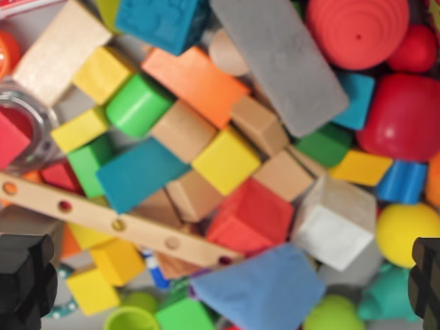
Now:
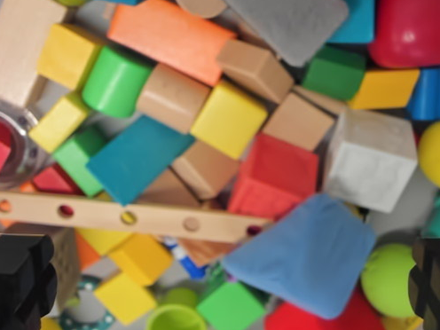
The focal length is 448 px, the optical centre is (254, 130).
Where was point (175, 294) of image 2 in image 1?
[137, 297]
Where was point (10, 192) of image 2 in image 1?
[18, 179]
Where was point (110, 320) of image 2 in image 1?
[73, 307]
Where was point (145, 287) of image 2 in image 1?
[114, 287]
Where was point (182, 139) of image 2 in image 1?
[180, 166]
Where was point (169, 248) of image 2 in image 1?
[144, 257]
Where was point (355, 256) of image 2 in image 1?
[305, 302]
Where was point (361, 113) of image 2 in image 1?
[337, 182]
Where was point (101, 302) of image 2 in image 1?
[70, 289]
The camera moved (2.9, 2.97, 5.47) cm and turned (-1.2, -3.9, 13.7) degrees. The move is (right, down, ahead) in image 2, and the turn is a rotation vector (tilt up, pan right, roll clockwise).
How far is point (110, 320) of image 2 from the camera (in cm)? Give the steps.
Match in image 1: (73, 307)
Lens distortion: small
With the camera's turn undone = (73, 307) rotated by (1.2, 3.9, -13.7) degrees = (153, 326)
Disparity in x = 153 - 110 = 43 px
Pixels from centre = 153 - 254 = -101 px
Depth = (focal length * move right - pixels from centre * move ahead) / disparity = (448 * 2.9 - (-101) * 5.47) / 43 = (1299.2 - (-552.47)) / 43 = 1851.67 / 43 = 43.1 cm
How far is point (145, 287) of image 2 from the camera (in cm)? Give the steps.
Match in image 1: (114, 287)
Lens distortion: small
With the camera's turn undone = (114, 287) rotated by (1.2, 3.9, -13.7) degrees = (186, 299)
Disparity in x = 186 - 145 = 41 px
Pixels from centre = 186 - 254 = -68 px
Depth = (focal length * move right - pixels from centre * move ahead) / disparity = (448 * 2.9 - (-68) * 5.47) / 41 = (1299.2 - (-371.96)) / 41 = 1671.16 / 41 = 40.8 cm
